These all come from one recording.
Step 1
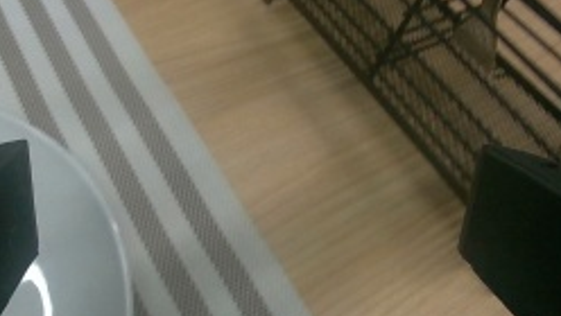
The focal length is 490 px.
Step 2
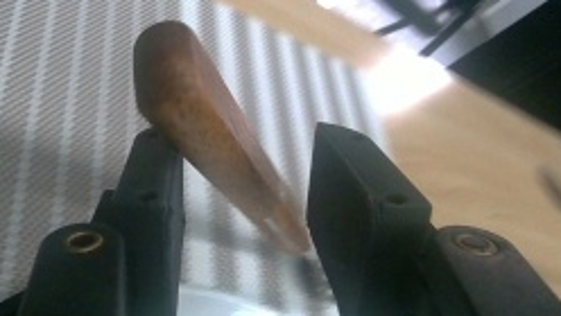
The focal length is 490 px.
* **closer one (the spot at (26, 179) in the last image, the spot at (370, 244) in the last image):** the spot at (370, 244) in the last image
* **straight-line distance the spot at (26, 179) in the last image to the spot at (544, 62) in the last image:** 155 cm
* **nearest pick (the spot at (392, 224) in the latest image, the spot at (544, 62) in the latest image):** the spot at (392, 224) in the latest image
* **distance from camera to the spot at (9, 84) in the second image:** 16 cm
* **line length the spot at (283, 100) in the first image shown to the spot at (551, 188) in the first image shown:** 19 cm
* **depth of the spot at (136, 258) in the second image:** 7 cm
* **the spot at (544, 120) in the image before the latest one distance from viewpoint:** 29 cm
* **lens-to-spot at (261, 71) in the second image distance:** 27 cm
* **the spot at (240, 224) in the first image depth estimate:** 23 cm
